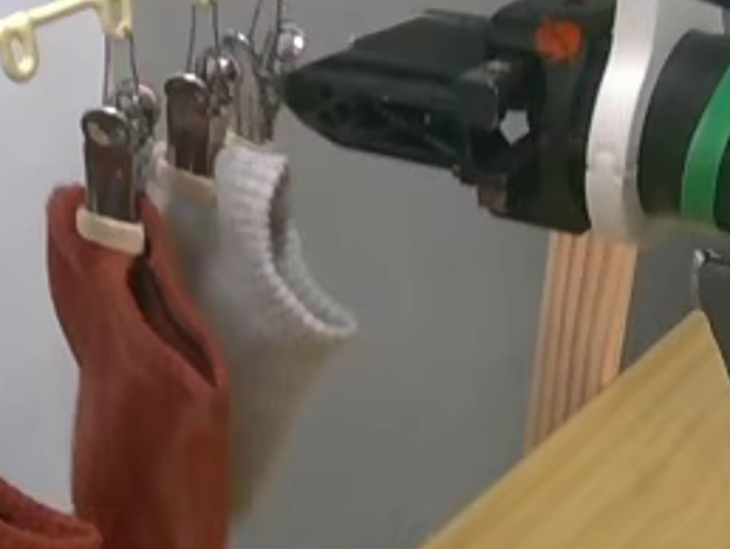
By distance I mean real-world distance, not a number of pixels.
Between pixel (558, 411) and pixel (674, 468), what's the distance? 4 inches.
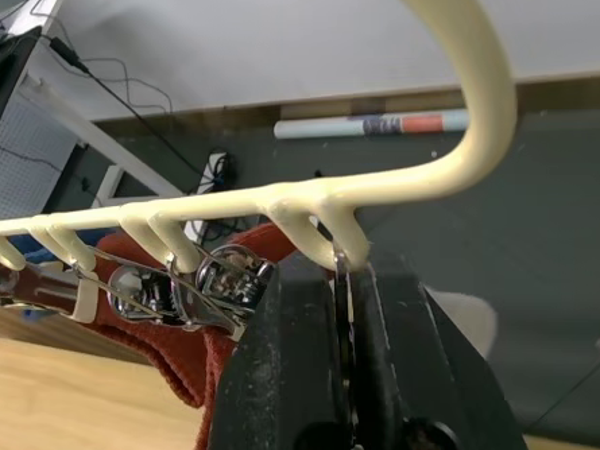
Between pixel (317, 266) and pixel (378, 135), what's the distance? 47 inches.
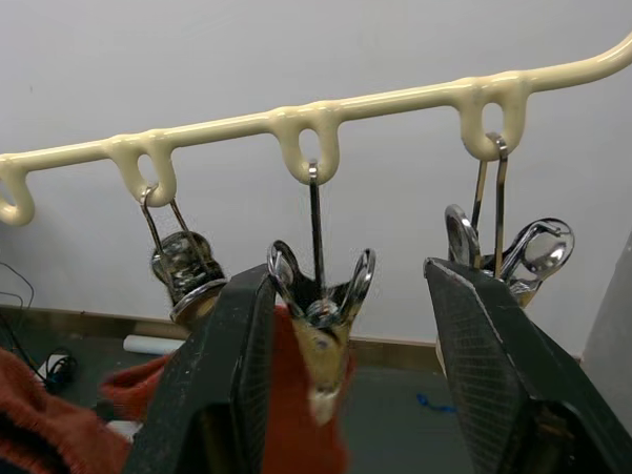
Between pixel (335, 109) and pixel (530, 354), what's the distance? 3 inches.
